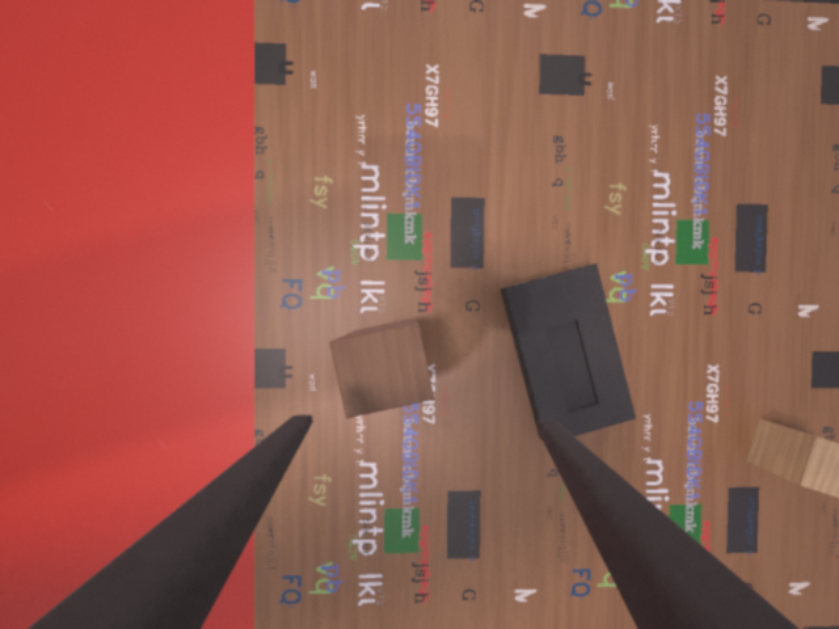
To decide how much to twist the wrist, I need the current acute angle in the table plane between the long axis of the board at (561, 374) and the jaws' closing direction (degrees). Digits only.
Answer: 74
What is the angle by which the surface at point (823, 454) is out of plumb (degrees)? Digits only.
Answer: 90
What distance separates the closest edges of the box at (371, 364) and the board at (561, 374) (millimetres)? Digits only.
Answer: 62
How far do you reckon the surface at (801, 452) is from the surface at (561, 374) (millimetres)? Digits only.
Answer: 155
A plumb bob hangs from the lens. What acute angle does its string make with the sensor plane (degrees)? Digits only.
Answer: 87
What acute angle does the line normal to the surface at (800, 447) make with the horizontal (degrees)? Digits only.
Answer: 0
